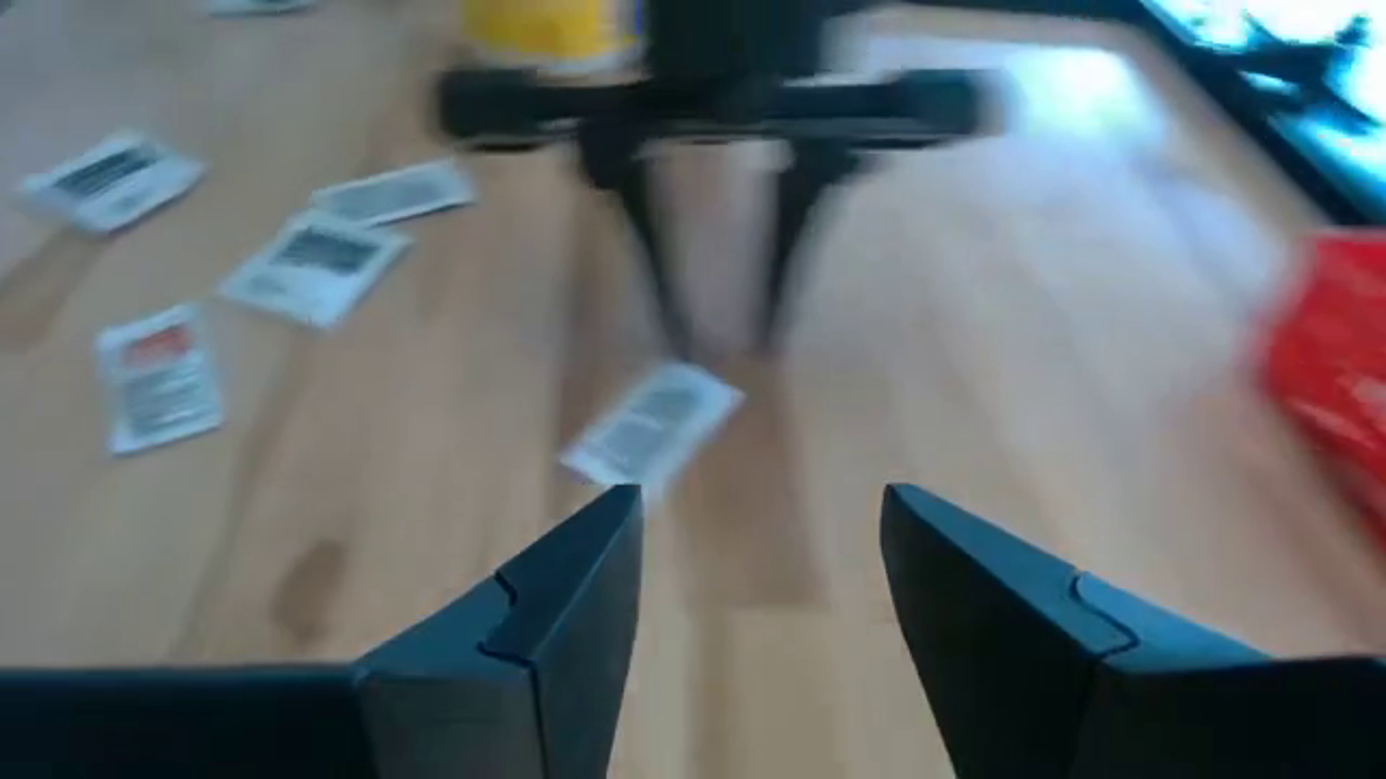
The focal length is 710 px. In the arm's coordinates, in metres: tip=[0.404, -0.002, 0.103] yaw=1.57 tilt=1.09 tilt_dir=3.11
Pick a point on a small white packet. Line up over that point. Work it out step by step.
Small white packet: at (157, 364)
Going straight down, the gripper lands at: (712, 741)
Gap right in the picture ~ -0.198 m
Gap up in the picture ~ 0.110 m
Picture right, in the arm's axes = (cos(yaw), sin(yaw)) = (cos(1.57), sin(1.57)) = (0.001, 1.000)
Picture up, in the arm's axes = (-sin(yaw), cos(yaw)) = (-1.000, 0.001)
Move = gap right * picture right + gap up * picture up = -0.198 * (0.001, 1.000) + 0.110 * (-1.000, 0.001) = (-0.110, -0.198) m
Goal = tip + move = (0.404, -0.002) + (-0.110, -0.198) = (0.294, -0.200) m
Length of the move = sqrt((-0.110)**2 + (-0.198)**2) = 0.227 m
Lined up already (within 0.02 m)? 0.227 >= 0.02, so no
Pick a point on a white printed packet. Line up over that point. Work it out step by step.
White printed packet: at (416, 191)
Going straight down, the gripper lands at: (712, 741)
Gap right in the picture ~ -0.137 m
Gap up in the picture ~ 0.220 m
Picture right, in the arm's axes = (cos(yaw), sin(yaw)) = (cos(1.57), sin(1.57)) = (0.001, 1.000)
Picture up, in the arm's axes = (-sin(yaw), cos(yaw)) = (-1.000, 0.001)
Move = gap right * picture right + gap up * picture up = -0.137 * (0.001, 1.000) + 0.220 * (-1.000, 0.001) = (-0.220, -0.137) m
Goal = tip + move = (0.404, -0.002) + (-0.220, -0.137) = (0.184, -0.139) m
Length of the move = sqrt((-0.220)**2 + (-0.137)**2) = 0.259 m
Lined up already (within 0.02 m)? 0.259 >= 0.02, so no
